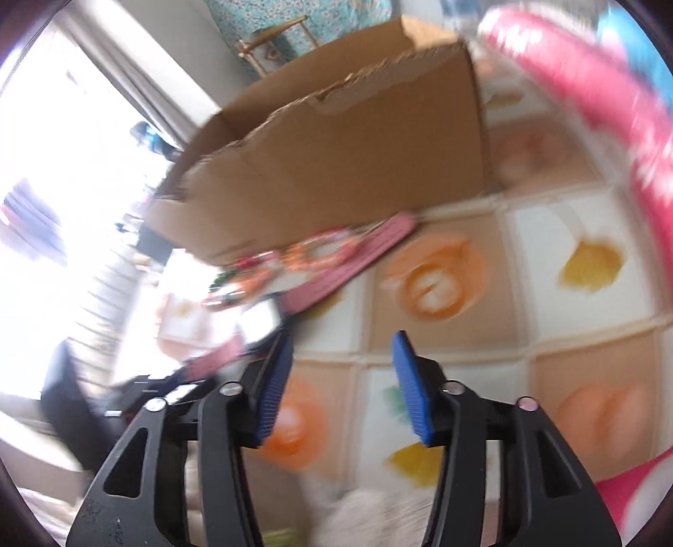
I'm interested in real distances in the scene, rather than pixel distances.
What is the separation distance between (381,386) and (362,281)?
0.078 m

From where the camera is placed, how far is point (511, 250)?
0.488 feet

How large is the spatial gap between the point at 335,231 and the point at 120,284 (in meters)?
2.514

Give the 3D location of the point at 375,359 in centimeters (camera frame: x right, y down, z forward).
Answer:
(2.0, 5.3, 16.3)

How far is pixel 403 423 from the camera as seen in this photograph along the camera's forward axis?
13.5cm

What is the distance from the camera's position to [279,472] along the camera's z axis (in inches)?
5.87

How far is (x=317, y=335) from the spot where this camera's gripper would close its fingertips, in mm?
65

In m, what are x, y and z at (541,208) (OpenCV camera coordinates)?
(0.148, -0.051, 0.147)

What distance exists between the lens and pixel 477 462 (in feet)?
0.147

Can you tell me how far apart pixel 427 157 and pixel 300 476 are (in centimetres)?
23.8

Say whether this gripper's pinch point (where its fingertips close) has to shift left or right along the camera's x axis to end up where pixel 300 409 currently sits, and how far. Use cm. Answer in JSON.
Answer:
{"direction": "left", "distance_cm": 3.2}

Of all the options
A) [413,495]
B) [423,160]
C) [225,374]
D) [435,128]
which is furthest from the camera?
[225,374]

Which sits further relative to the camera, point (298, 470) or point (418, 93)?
point (298, 470)

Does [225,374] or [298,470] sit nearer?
[298,470]

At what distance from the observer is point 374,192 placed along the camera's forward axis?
0.189m

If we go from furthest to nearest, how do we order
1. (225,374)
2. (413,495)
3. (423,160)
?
1. (225,374)
2. (423,160)
3. (413,495)

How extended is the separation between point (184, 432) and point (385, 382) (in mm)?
120

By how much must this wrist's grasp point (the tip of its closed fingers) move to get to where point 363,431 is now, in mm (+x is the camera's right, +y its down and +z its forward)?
(11, 61, 13)

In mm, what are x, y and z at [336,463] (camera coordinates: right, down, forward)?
(-5, 122, 139)

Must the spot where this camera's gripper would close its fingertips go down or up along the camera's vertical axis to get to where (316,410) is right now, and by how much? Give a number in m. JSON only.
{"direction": "down", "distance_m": 0.056}

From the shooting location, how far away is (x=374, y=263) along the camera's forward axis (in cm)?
19.8

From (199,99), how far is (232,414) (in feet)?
5.274

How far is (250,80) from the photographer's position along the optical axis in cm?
133.2

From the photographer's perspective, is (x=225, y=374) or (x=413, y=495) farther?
(x=225, y=374)

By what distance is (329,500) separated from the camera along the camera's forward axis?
0.126 metres

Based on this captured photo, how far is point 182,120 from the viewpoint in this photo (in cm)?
108.6

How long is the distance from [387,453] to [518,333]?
0.347 ft
